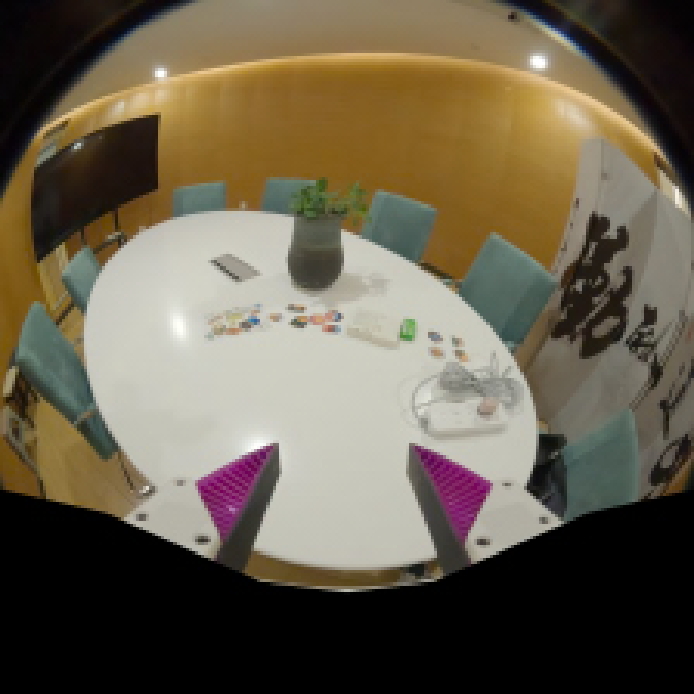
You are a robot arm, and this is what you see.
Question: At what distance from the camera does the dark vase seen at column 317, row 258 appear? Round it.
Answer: 34 in

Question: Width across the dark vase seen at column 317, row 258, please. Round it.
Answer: 7 in

